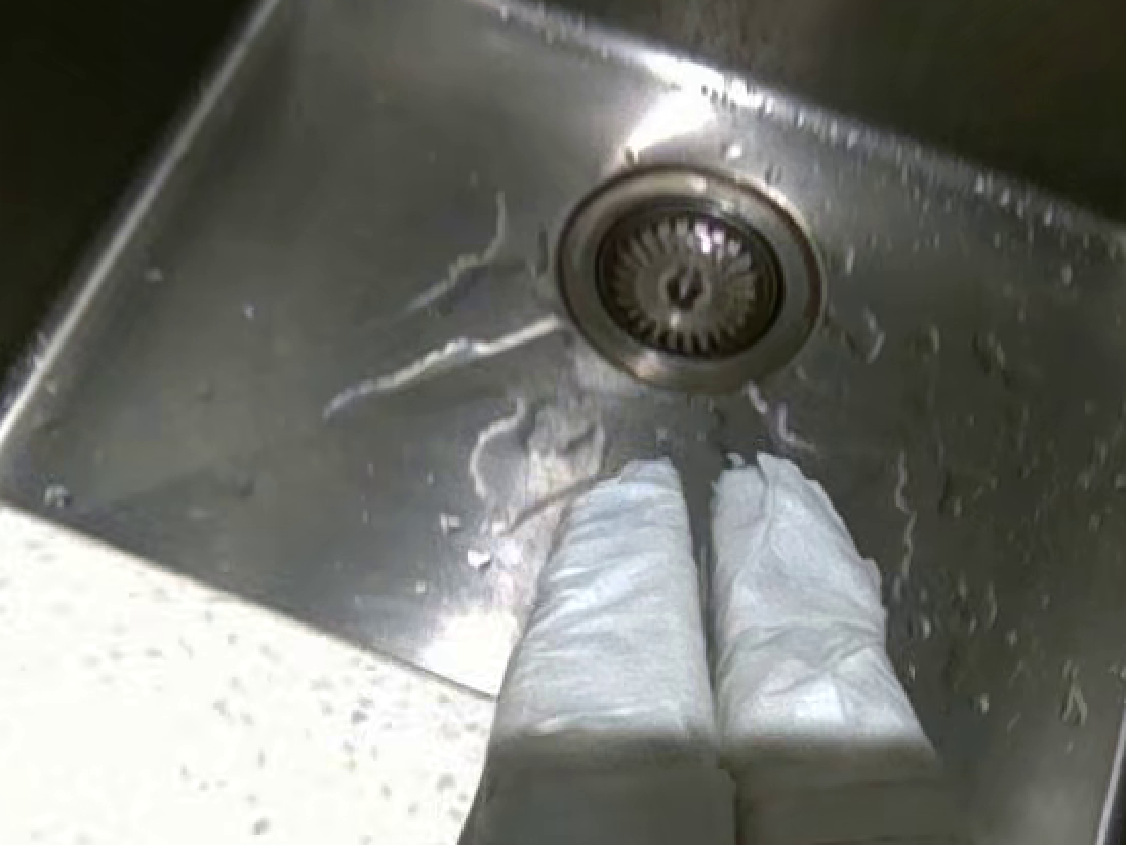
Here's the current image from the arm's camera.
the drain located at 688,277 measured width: 12cm.
